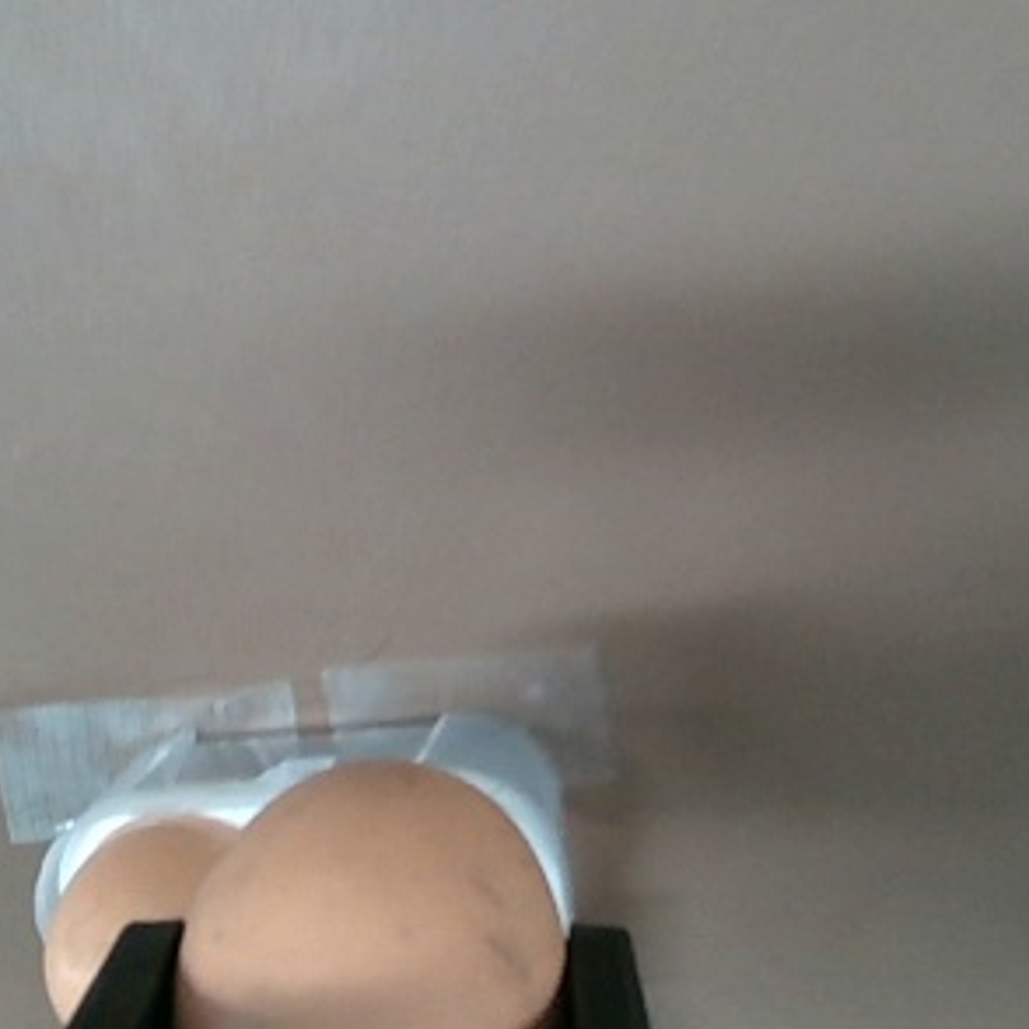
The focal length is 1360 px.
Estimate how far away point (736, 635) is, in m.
0.266
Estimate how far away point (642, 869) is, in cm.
28.1
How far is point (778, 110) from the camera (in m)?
0.241
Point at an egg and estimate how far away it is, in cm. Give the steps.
Location: (372, 943)
Endpoints: (176, 1009), (554, 1009)
Apparent size = 554 - 176 = 378 px
True size ~ 3.9 cm
Depth = focal length * true size / apparent size = 1360 * 3.9 / 378 = 14.0 cm
